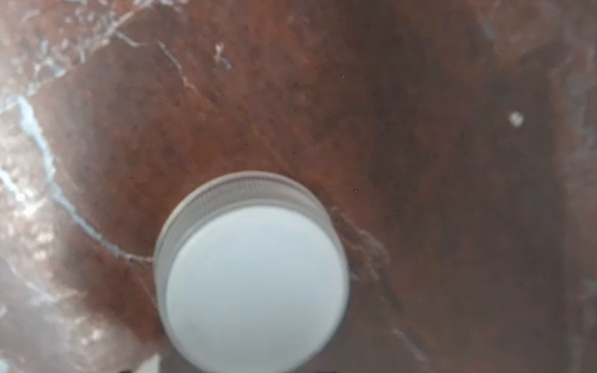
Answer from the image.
Is the surface at (78,248) nearer the camera than the surface at (577,212) is? Return JSON.
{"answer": true}

Find the distance between the surface at (78,248) and the surface at (577,212). Use cm. Return JSON.
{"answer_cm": 11.7}

Can you tell how far the surface at (589,217) is from the camera, in cm? Return JSON.
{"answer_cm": 12.8}

Tell me how far into the scene the surface at (184,20) sits, measured from the camera. Use cm. Return JSON.
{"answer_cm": 8.5}

Can you see whether the surface at (409,366) or the surface at (107,319) is farther from the camera? Return JSON.
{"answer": "surface at (409,366)"}

Give me the depth of the surface at (446,126). Use cm. Return JSON.
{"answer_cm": 10.8}

